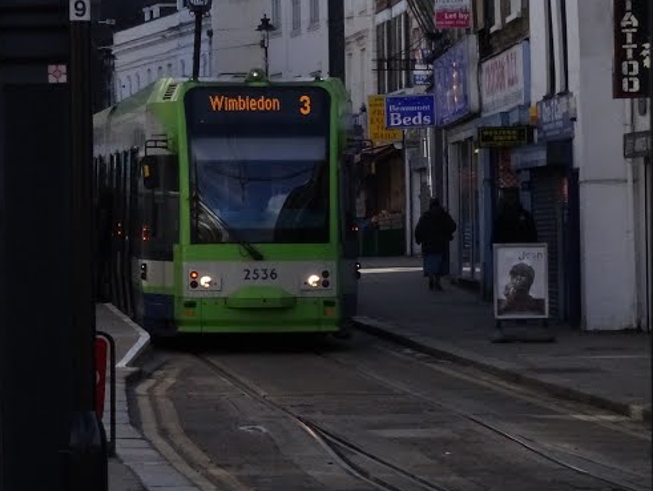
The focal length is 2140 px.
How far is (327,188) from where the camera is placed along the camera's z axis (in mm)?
26591

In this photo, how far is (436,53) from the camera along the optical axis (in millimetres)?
46936

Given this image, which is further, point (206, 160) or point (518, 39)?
point (518, 39)

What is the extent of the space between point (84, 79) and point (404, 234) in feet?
194

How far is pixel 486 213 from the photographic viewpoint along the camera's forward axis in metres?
39.3

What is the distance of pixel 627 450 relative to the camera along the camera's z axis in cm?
1641

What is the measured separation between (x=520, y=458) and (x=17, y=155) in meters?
9.37

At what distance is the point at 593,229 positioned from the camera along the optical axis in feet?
96.9

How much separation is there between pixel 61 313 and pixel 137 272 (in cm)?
2211

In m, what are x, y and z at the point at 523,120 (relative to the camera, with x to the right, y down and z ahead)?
(3.14, -2.00, 34.51)

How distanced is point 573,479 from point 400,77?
1842 inches

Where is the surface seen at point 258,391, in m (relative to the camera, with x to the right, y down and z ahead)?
(-0.68, 1.47, 21.49)

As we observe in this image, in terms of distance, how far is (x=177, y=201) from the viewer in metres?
26.5

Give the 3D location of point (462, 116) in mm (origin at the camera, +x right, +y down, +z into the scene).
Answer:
(2625, -2501, 41780)

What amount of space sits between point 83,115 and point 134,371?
1706cm

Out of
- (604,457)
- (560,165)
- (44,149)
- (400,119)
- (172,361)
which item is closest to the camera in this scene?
(44,149)

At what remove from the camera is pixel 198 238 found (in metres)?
26.4

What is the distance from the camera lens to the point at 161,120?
27274 mm

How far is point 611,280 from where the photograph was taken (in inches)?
1152

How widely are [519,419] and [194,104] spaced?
9189mm

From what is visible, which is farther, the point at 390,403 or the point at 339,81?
the point at 339,81

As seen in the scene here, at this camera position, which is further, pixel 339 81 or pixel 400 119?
pixel 400 119

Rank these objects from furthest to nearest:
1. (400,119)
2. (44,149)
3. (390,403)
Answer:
1. (400,119)
2. (390,403)
3. (44,149)
